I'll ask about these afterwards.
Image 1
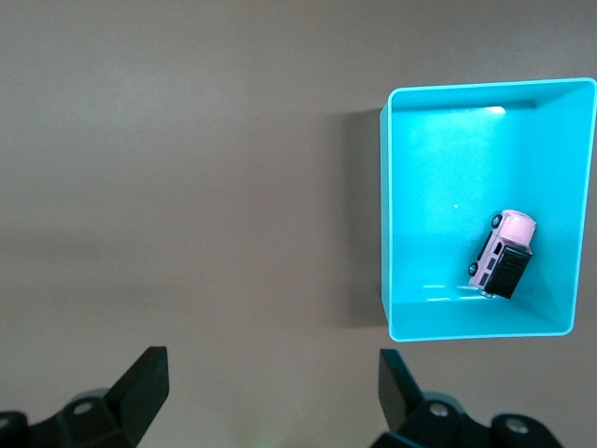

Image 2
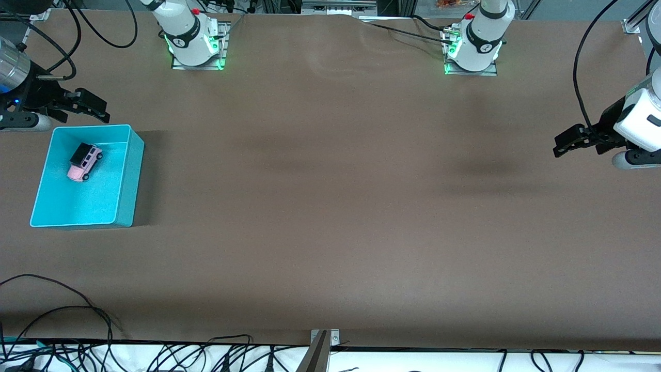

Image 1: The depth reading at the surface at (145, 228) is 56.0cm.
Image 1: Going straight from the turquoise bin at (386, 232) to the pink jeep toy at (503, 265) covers 17.7cm.
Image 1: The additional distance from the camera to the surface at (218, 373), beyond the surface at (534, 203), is 8.9cm.
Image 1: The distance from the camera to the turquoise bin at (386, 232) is 48.3cm.
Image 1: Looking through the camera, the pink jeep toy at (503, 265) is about 50.3cm away.
